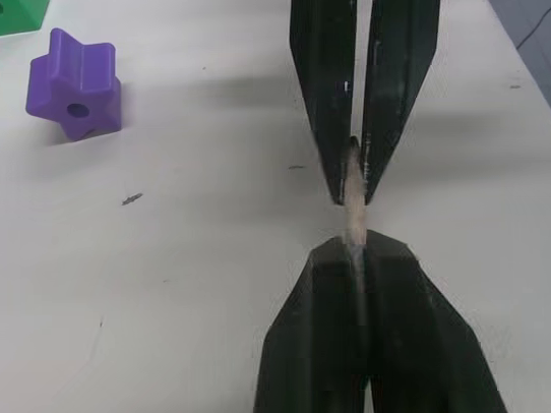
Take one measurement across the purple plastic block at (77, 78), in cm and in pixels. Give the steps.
True span ≈ 3.9 cm
Edges: (71, 139), (81, 43)
Span in the image = √((81 - 71)² + (139 - 43)²) = 97 px
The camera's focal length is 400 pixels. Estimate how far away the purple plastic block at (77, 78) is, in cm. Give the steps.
Depth = focal length × true span / span in the image = 400 × 3.9 / 97 = 16.1 cm
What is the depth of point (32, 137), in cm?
17.2
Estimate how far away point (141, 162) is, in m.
0.159
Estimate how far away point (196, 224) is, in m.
0.139
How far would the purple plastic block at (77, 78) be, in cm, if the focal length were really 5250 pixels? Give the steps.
Depth = focal length × true span / span in the image = 5250 × 3.9 / 97 = 211.1 cm
